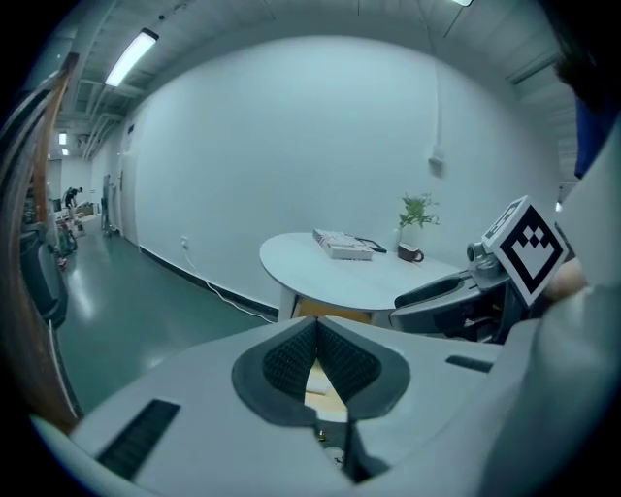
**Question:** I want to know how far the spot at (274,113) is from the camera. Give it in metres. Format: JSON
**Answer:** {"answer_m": 0.692}

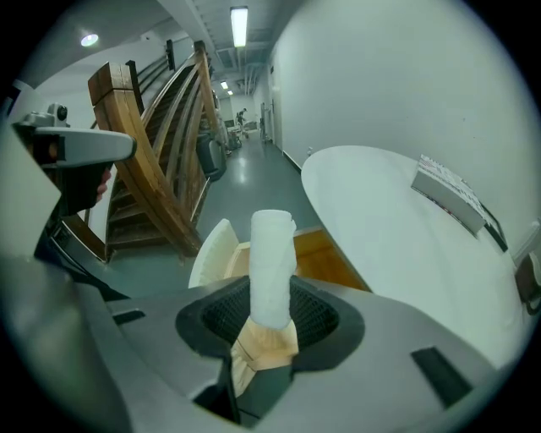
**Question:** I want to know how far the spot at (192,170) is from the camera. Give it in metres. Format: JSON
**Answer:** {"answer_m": 1.237}

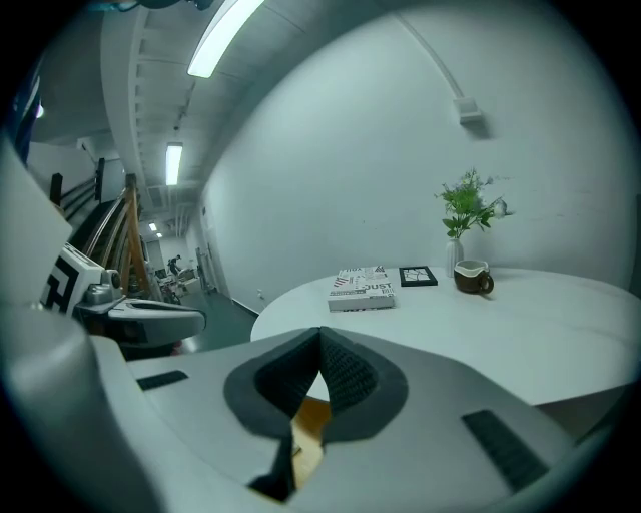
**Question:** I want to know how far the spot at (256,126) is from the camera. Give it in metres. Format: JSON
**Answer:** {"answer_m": 1.011}

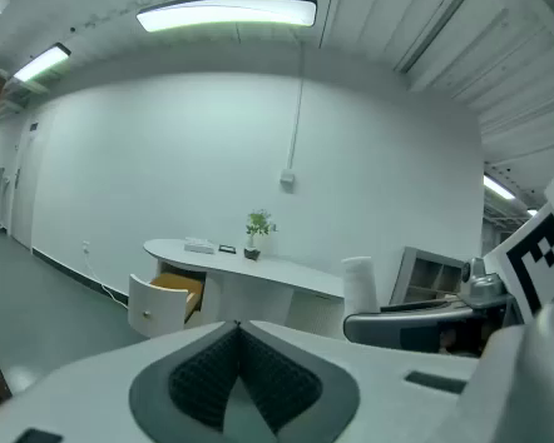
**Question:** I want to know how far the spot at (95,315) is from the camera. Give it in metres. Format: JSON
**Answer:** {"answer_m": 0.939}

